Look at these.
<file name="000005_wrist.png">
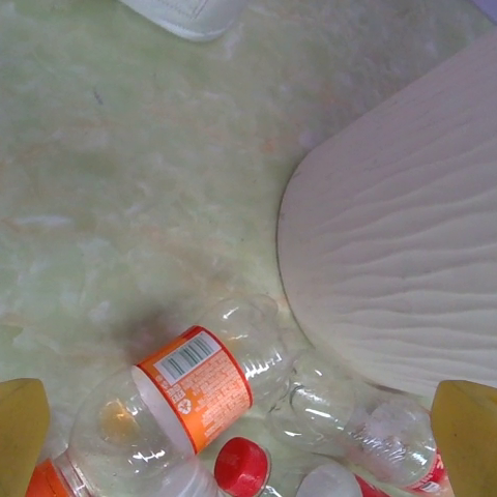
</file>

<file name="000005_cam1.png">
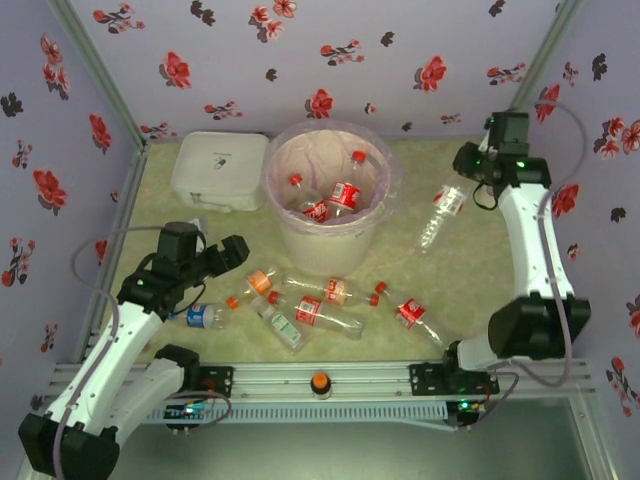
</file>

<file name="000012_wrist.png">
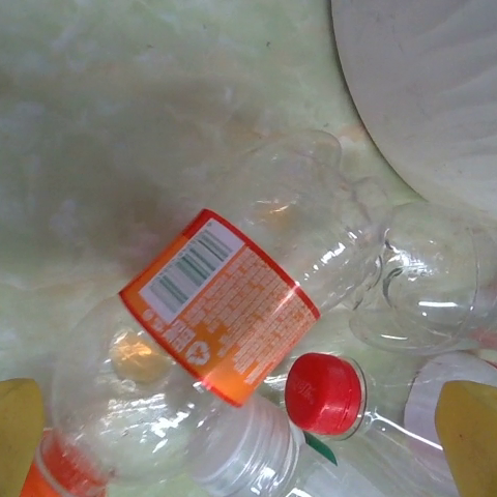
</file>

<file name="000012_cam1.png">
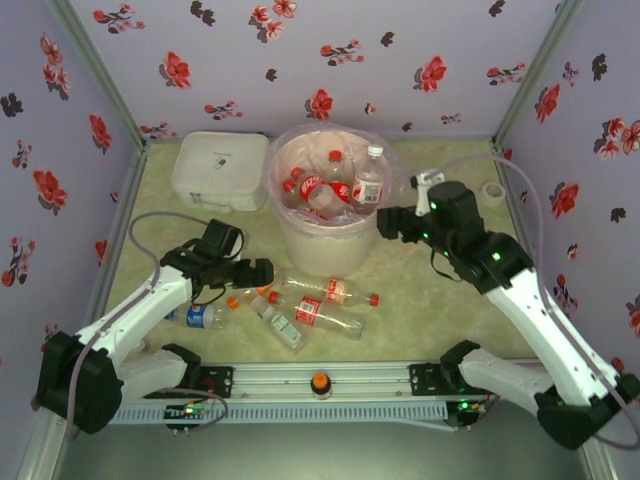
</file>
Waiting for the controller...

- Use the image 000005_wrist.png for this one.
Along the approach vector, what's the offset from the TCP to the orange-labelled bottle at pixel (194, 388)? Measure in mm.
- Roughly 73 mm.
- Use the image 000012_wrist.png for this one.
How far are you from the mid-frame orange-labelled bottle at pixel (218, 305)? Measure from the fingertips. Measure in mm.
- Roughly 28 mm.
